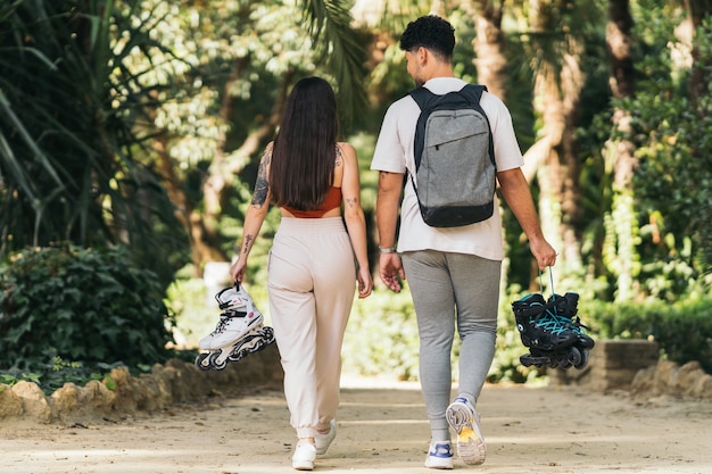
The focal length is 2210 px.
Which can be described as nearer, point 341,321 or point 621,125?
point 341,321

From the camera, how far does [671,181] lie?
18722 millimetres

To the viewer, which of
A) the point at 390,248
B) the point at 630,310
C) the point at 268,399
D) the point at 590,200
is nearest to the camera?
the point at 390,248

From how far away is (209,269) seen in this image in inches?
1341

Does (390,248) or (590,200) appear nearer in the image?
(390,248)

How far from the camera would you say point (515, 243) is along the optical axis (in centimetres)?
3382

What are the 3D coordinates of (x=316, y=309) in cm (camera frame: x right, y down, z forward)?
(-17, 32, 979)

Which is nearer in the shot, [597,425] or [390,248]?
[390,248]

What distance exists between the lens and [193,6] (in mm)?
34958

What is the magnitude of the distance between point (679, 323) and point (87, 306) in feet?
22.0

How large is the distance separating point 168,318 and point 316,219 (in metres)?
7.39

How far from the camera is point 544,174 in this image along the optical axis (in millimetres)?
29801

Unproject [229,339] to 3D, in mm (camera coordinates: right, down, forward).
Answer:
(-559, 451, 9751)

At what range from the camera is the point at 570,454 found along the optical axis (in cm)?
1048

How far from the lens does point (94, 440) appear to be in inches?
433

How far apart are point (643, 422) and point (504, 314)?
1161 centimetres

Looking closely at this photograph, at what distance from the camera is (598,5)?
30330 millimetres

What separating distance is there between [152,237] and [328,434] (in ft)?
28.3

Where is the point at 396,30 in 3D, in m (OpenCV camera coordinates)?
(0.51, -2.60, 27.74)

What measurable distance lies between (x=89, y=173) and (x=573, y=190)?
13.0 meters

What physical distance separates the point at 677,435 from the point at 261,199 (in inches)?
131

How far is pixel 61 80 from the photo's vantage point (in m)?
17.3

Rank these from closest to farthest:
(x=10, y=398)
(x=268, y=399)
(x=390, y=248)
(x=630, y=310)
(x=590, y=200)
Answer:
(x=390, y=248), (x=10, y=398), (x=268, y=399), (x=630, y=310), (x=590, y=200)
